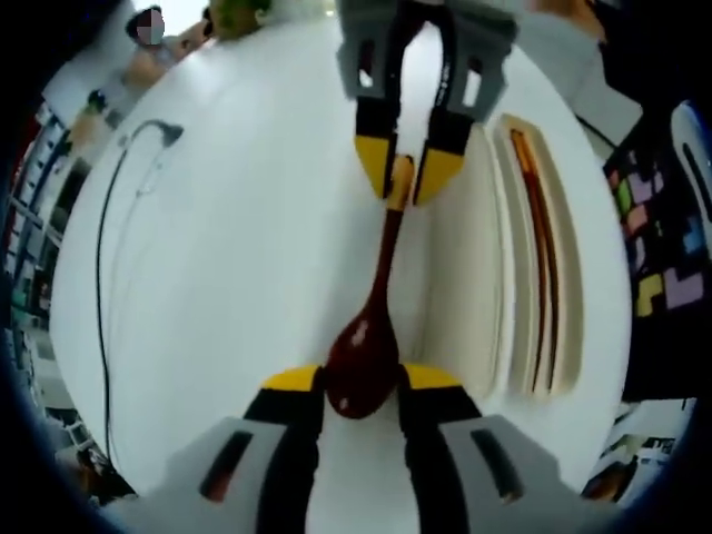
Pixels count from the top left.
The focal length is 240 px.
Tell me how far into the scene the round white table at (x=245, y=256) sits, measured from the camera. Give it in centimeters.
15.0 cm
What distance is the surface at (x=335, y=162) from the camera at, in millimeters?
169 mm
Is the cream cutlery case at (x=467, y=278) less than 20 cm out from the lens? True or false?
true
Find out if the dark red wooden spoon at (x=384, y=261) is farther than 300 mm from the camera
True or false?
false
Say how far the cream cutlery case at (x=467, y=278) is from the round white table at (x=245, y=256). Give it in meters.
0.151 m
